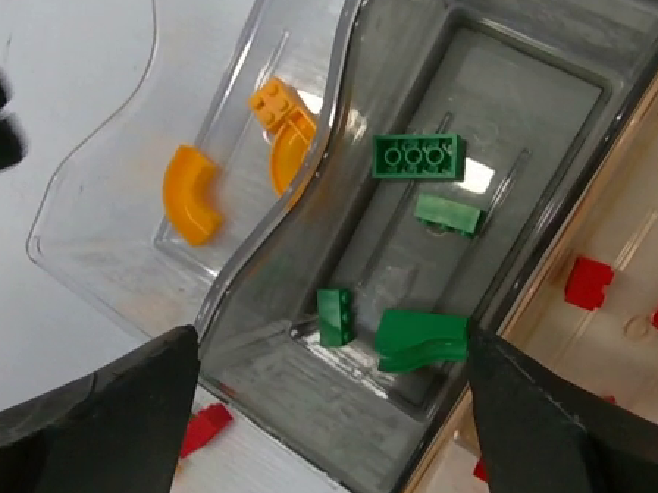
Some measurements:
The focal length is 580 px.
Tell me the distance from the camera to the surface at x=569, y=276.
1: 0.134 meters
2: 0.206 meters

2

Tell me the distance from the camera to the surface at x=428, y=239.
1: 0.127 meters
2: 0.225 meters

2

Tell me the distance from the camera to the surface at x=19, y=301.
1: 0.646 meters
2: 0.308 meters

2

